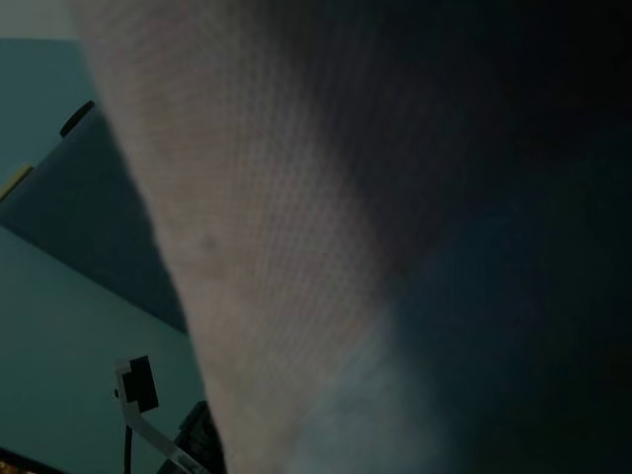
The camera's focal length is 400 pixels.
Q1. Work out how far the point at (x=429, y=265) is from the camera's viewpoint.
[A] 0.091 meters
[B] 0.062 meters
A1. [B] 0.062 meters

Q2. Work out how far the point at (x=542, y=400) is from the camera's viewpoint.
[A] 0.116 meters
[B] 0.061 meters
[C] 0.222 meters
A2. [B] 0.061 meters

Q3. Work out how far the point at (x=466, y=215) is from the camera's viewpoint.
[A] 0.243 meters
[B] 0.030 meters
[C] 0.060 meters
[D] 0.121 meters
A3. [C] 0.060 meters

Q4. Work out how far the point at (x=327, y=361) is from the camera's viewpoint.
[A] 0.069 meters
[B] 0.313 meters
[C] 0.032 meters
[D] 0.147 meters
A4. [A] 0.069 meters

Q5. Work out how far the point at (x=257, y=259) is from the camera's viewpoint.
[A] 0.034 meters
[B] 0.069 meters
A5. [B] 0.069 meters

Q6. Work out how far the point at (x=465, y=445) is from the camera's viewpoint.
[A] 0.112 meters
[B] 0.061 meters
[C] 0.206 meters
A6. [B] 0.061 meters

